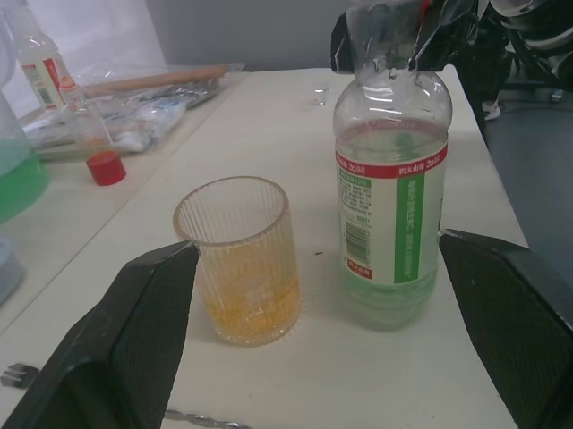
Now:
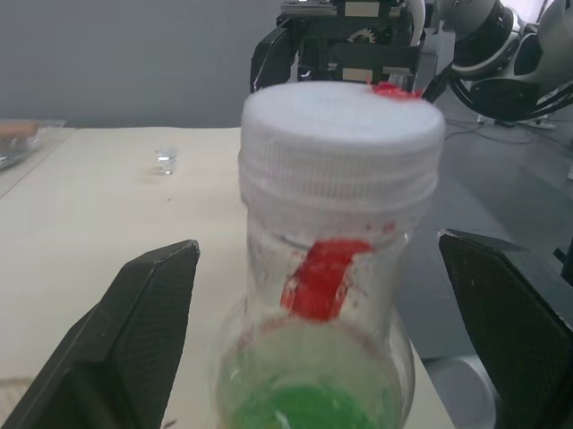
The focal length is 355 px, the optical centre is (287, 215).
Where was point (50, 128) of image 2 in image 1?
[232, 72]
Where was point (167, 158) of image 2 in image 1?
[322, 90]
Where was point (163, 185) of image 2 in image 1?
[317, 112]
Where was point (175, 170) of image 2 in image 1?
[327, 101]
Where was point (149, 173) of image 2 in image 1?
[306, 103]
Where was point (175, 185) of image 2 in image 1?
[327, 112]
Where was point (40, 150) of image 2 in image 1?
[227, 88]
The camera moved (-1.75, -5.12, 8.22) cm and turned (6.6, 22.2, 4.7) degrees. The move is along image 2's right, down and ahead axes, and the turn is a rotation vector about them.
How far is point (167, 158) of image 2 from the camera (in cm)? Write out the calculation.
Same point in image 1: (322, 90)
Lens distortion: small
Corrected for the turn = (322, 90) rotated by (-6.6, -22.2, -4.7) degrees = (174, 134)
Parallax in y = 134 − 158 = -24 px
Pixels from centre = 134 − 215 = -81 px
Depth = (focal length × move down − pixels from centre × move ahead) ÷ parallax = (355 × (-5.12) − (-81) × 8.22) ÷ (-24) = (-1817.6 − (-665.82)) ÷ (-24) = -1151.78 ÷ (-24) = 48.0 cm
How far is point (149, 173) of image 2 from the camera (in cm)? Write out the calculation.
Same point in image 1: (306, 103)
Lens distortion: small
Corrected for the turn = (306, 103) rotated by (-6.6, -22.2, -4.7) degrees = (157, 146)
Parallax in y = 146 − 173 = -27 px
Pixels from centre = 146 − 215 = -69 px
Depth = (focal length × move down − pixels from centre × move ahead) ÷ parallax = (355 × (-5.12) − (-69) × 8.22) ÷ (-27) = (-1817.6 − (-567.18)) ÷ (-27) = -1250.42 ÷ (-27) = 46.3 cm
